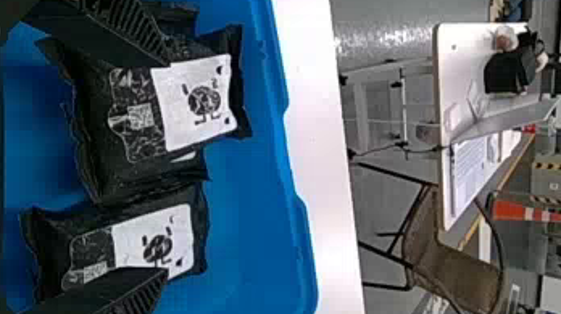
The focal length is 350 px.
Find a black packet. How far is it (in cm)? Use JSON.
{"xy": [89, 240], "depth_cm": 21.3}
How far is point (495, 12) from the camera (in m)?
3.834
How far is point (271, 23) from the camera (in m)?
0.262
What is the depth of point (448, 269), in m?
1.766
